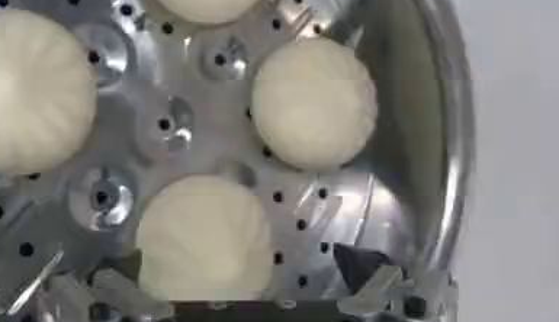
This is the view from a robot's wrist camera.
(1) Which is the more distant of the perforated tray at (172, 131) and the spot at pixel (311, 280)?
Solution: the spot at pixel (311, 280)
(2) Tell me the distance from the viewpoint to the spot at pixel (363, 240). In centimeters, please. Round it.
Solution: 31 centimeters
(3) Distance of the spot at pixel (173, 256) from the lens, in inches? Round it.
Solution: 8 inches
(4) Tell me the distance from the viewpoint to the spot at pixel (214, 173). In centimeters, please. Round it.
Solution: 26 centimeters
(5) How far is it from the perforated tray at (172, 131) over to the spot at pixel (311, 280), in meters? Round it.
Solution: 0.12 meters
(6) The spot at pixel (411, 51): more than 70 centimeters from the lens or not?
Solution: no
